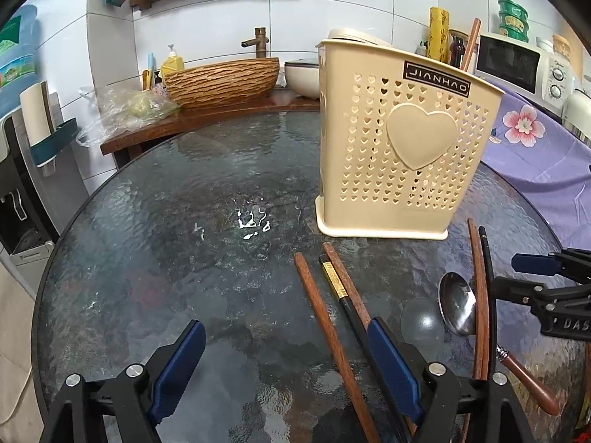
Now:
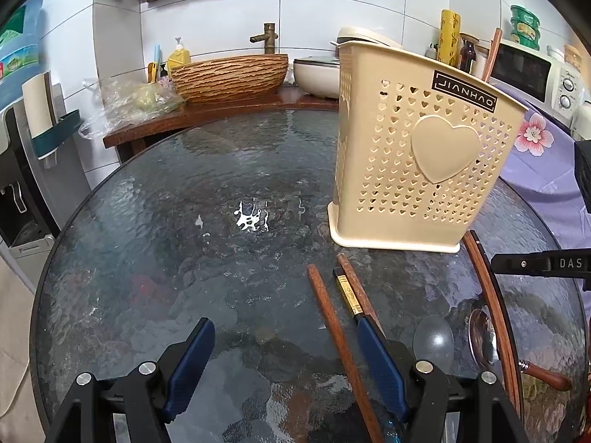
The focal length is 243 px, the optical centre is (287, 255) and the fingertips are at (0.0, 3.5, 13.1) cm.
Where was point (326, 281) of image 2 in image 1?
[312, 268]
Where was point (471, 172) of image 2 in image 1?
[451, 158]
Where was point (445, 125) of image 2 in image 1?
[420, 112]
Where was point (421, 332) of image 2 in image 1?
[408, 315]
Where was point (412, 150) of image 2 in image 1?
[389, 138]
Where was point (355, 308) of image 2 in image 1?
[340, 291]
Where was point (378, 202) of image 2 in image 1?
[361, 191]
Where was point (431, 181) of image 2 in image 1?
[411, 168]
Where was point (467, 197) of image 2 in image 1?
[449, 183]
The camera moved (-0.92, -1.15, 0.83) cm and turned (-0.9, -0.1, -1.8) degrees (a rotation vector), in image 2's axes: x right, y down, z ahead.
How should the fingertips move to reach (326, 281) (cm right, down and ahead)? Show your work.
Same point in image 1: (312, 268)
Lens distortion: small
With the camera's turn undone = (312, 268) rotated by (0.9, 0.1, 1.8) degrees = (312, 265)
Parallax in y = 265 − 281 = -16 px
Pixels from centre = 265 − 255 = 10 px
Depth = (focal length × move down − pixels from centre × move ahead) ÷ parallax = (243 × (-1.15) − 10 × 0.83) ÷ (-16) = (-279.45 − 8.3) ÷ (-16) = -287.75 ÷ (-16) = 18.0 cm
Right of the camera = (x − centre x) × depth ÷ focal length = (326 − 287) × 18.0 ÷ 243 = 2.9 cm
Down from the camera = (y − centre y) × depth ÷ focal length = (281 − 255) × 18.0 ÷ 243 = 1.9 cm
Offset = (right, down, depth) − fingertips = (2.9, 1.9, 18.0) − (0.0, 3.5, 13.1) = (2.9, -1.6, 4.9) cm
If I closed now, would that point be between the fingertips? no
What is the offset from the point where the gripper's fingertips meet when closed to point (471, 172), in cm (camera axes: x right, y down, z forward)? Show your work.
Same point in image 1: (451, 158)
Lens distortion: too large to triangulate
Depth by eye ≈ 13.4 cm
Right of the camera ≈ 13.7 cm
Down from the camera ≈ -6.1 cm
Offset = (right, down, depth) − fingertips = (13.7, -6.1, 13.4) − (0.0, 3.5, 13.1) = (13.7, -9.6, 0.3) cm
If I closed now, would that point be between the fingertips? no
